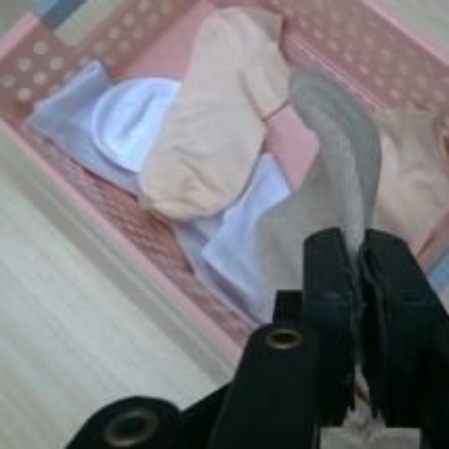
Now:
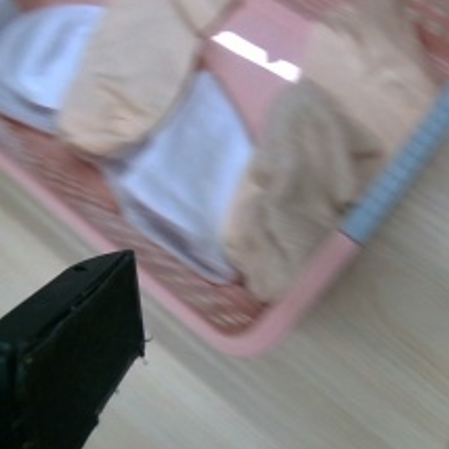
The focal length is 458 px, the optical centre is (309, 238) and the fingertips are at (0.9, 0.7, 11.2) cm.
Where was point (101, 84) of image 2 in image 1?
[182, 159]
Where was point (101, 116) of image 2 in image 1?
[181, 187]
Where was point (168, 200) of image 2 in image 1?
[238, 269]
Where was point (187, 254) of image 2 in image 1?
[247, 312]
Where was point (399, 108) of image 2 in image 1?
[426, 204]
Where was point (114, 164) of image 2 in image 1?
[185, 226]
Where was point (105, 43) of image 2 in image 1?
[184, 119]
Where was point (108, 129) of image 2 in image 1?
[185, 198]
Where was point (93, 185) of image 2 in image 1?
[167, 243]
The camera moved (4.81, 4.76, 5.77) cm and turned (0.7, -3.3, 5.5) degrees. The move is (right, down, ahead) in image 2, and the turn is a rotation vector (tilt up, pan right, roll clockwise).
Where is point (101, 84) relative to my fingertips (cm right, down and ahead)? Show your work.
Match in image 1: (182, 159)
Lens distortion: small
Without the rotation = (182, 159) rotated by (-0.7, 3.3, -5.5) degrees = (204, 177)
Shift in x = 204 - 101 = 103 px
Pixels from centre = 204 - 309 = -105 px
Depth = (focal length * move right - pixels from centre * move ahead) / shift = (458 * 4.81 - (-105) * 5.77) / 103 = (2202.98 - (-605.85)) / 103 = 2808.83 / 103 = 27.3 cm
Right of the camera ≈ -12.5 cm
Down from the camera ≈ -9.3 cm
From the fingertips = (right, down, depth) - fingertips = (-12.5, -9.3, 27.3) - (0.9, 0.7, 11.2) = (-13.4, -10.0, 16.1) cm
Between the fingers? no
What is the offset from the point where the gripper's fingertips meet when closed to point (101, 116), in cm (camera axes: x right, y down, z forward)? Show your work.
Match in image 1: (181, 187)
Lens distortion: small
Without the rotation = (181, 187) rotated by (-0.7, 3.3, -5.5) degrees = (205, 204)
Shift in x = 205 - 101 = 104 px
Pixels from centre = 205 - 309 = -104 px
Depth = (focal length * move right - pixels from centre * move ahead) / shift = (458 * 4.81 - (-104) * 5.77) / 104 = (2202.98 - (-600.08)) / 104 = 2803.06 / 104 = 27.0 cm
Right of the camera ≈ -12.3 cm
Down from the camera ≈ -7.3 cm
From the fingertips = (right, down, depth) - fingertips = (-12.3, -7.3, 27.0) - (0.9, 0.7, 11.2) = (-13.2, -8.0, 15.8) cm
Between the fingers? no
